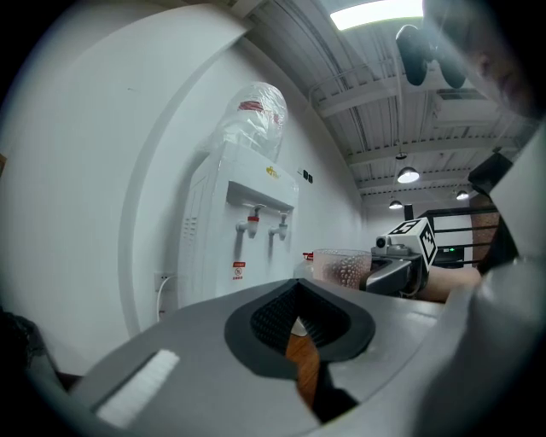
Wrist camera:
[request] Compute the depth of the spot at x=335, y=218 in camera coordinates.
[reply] 85 in
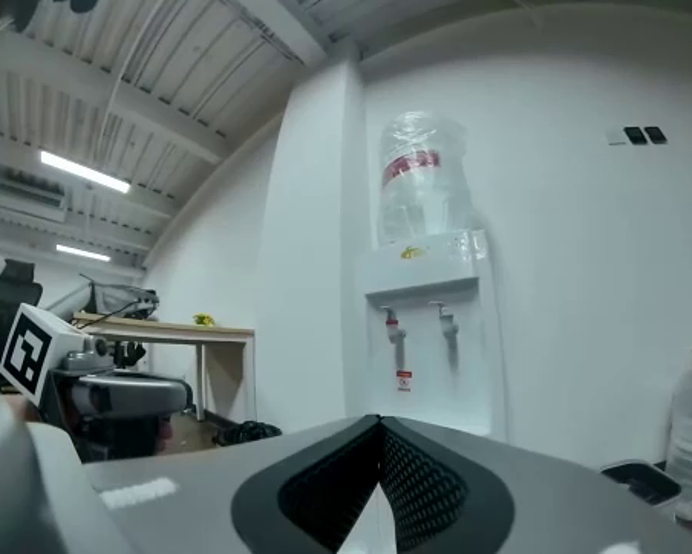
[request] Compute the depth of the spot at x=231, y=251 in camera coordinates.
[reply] 79 in
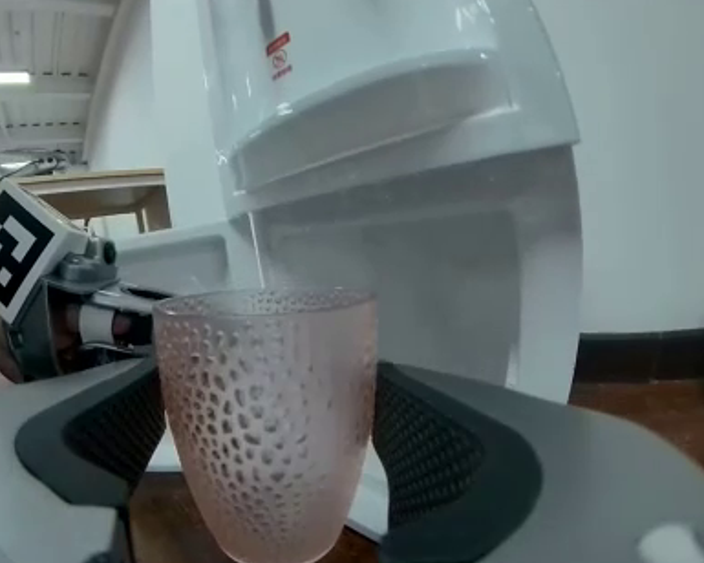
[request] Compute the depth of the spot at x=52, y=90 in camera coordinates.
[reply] 67 in
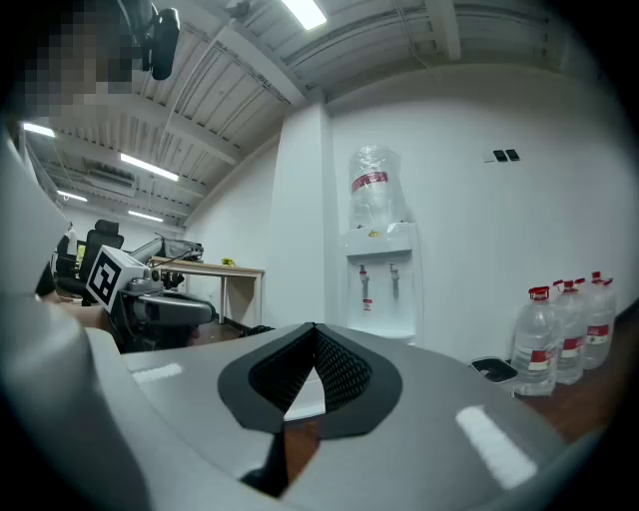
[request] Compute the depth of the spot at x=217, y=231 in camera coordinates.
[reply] 100 in
